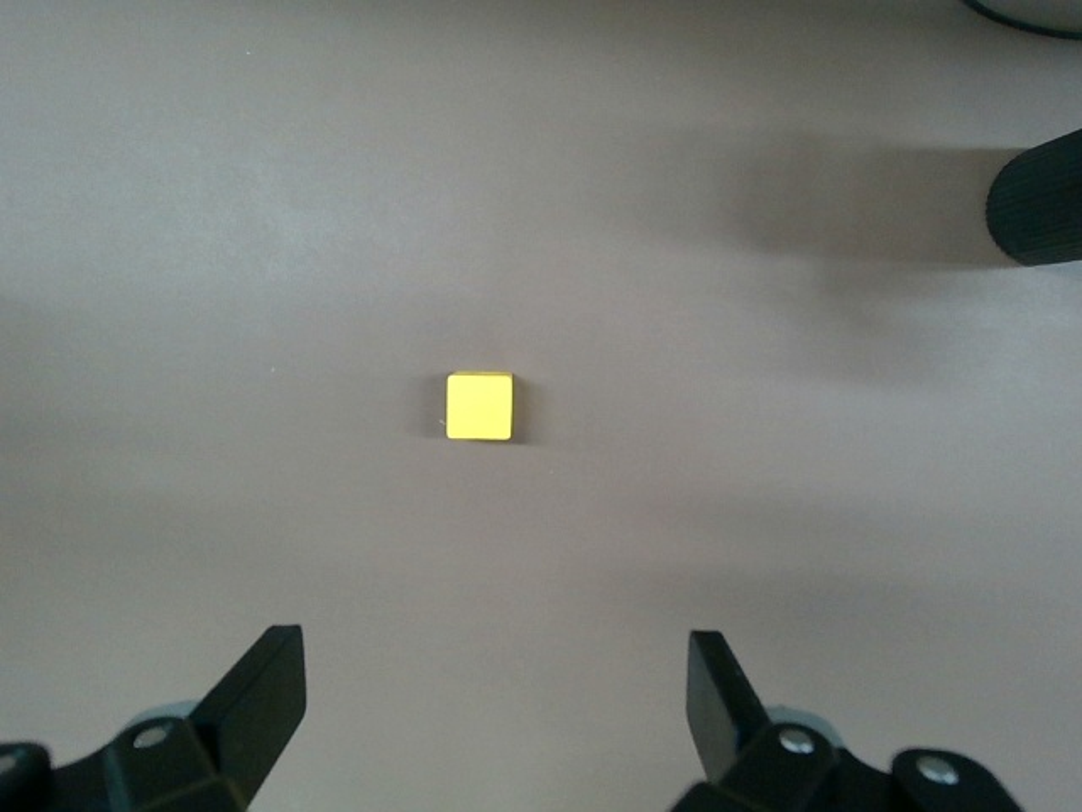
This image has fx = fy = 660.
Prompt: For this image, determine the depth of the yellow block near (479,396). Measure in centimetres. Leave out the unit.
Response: 49.9

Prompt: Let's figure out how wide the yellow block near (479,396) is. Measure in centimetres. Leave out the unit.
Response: 4.9

